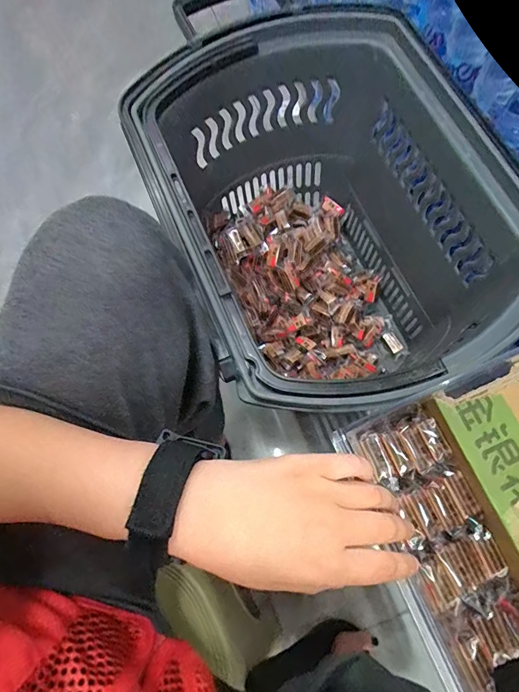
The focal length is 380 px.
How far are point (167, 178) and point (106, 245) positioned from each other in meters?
0.231

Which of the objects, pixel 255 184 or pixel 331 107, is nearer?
pixel 331 107

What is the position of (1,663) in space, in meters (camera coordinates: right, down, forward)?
(-0.149, 0.185, 0.221)

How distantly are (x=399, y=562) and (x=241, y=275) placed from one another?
21.30 inches

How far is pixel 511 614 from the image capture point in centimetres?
29.4

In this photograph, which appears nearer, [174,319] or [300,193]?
[174,319]

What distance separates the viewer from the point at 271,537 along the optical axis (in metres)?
0.189

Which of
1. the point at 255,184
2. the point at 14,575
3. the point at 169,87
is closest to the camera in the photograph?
the point at 14,575

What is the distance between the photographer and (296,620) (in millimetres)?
639

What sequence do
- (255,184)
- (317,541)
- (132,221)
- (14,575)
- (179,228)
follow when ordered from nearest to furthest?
(317,541), (132,221), (14,575), (179,228), (255,184)

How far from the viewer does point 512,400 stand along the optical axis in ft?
1.031

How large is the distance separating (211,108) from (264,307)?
290 mm

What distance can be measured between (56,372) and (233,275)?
44.7cm

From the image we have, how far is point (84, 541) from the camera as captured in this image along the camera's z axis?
12.69 inches

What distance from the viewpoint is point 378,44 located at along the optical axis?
502mm

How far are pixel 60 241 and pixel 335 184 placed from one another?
593mm

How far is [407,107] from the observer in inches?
19.53

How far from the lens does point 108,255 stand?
24.6cm

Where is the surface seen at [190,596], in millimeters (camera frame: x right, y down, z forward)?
(-83, 300, 447)

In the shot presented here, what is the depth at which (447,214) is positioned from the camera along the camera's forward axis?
49.7cm

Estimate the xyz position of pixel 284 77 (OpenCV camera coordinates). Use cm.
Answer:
(3.5, -37.0, 54.4)

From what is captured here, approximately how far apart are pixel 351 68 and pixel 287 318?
15.21 inches

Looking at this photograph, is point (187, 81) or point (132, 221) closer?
point (132, 221)
